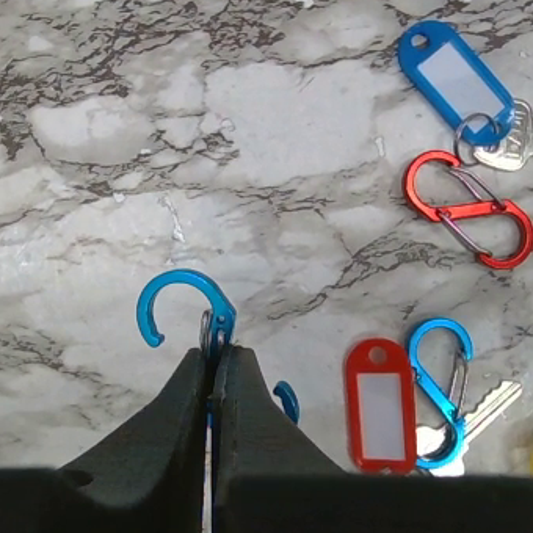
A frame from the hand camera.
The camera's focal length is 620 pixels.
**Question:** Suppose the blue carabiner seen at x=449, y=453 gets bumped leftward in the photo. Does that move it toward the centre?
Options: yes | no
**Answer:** yes

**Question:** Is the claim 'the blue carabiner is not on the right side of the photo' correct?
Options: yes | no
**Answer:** no

